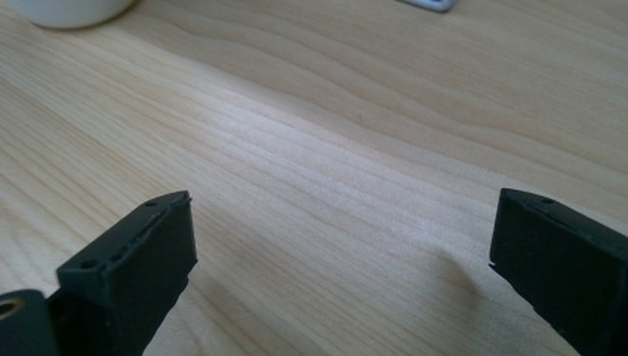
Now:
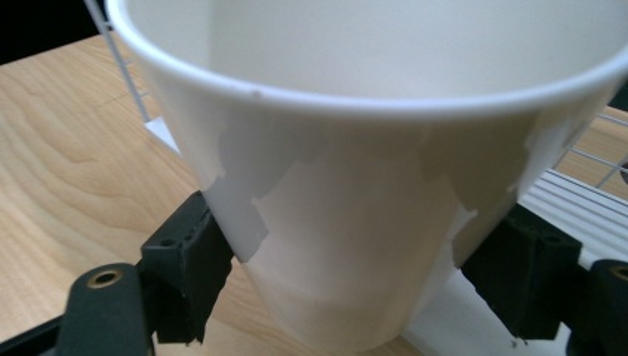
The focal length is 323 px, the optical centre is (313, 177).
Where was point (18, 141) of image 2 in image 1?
out of view
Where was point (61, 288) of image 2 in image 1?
out of view
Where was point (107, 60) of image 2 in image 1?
out of view
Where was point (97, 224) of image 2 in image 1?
out of view
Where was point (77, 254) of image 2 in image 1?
out of view
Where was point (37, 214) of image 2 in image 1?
out of view
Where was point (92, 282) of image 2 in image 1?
on the gripper
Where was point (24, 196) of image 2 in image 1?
out of view
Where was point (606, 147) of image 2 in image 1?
out of view
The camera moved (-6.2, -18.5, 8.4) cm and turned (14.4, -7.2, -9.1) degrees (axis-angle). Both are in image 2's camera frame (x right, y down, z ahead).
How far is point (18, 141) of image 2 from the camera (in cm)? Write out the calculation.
Match in image 1: out of view, so can't triangulate
Depth ≈ 26.2 cm
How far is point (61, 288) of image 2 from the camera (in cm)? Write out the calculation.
Match in image 1: out of view, so can't triangulate
Depth ≈ 17.6 cm
